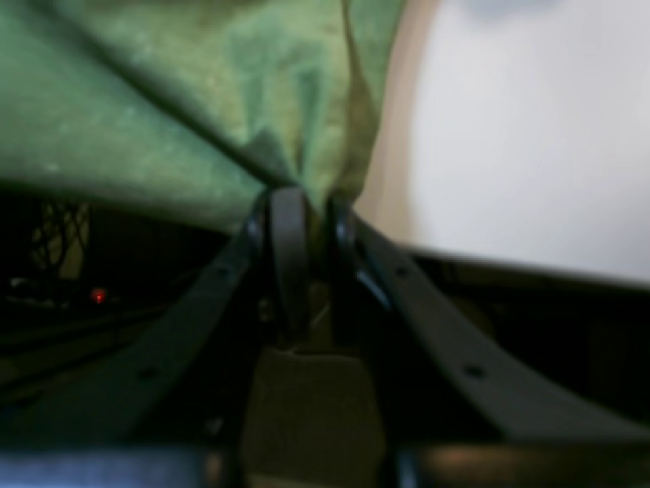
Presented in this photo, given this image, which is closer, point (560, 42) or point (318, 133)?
point (318, 133)

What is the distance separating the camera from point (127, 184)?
12.4 cm

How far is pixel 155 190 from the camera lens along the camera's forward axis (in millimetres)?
124

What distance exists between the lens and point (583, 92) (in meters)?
0.15

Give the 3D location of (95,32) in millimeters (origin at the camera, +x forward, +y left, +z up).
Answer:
(125, 79, 73)

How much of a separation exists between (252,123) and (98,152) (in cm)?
5.5

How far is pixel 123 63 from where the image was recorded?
0.415ft

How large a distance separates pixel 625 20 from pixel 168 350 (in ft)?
0.70

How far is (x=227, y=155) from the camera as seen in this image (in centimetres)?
12.7

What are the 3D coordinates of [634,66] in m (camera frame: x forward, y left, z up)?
(0.155, -0.128, 0.073)

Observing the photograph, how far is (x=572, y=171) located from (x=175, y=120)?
152mm

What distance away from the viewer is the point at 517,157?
14.8cm

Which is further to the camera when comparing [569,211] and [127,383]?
[569,211]

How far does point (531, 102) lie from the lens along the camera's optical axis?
0.15 metres

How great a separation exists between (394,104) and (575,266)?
9.4cm

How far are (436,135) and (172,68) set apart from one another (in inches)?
3.92

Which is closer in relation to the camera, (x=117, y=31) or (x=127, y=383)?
(x=127, y=383)

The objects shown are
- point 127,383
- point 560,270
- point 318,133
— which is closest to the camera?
point 127,383

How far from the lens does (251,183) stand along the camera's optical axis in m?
0.13

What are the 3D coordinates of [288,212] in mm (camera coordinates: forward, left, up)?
(95, 10, 8)

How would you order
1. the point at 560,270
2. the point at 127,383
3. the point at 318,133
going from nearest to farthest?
the point at 127,383 < the point at 318,133 < the point at 560,270

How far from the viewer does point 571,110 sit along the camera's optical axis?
151mm

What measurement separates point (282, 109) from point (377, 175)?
0.150 ft
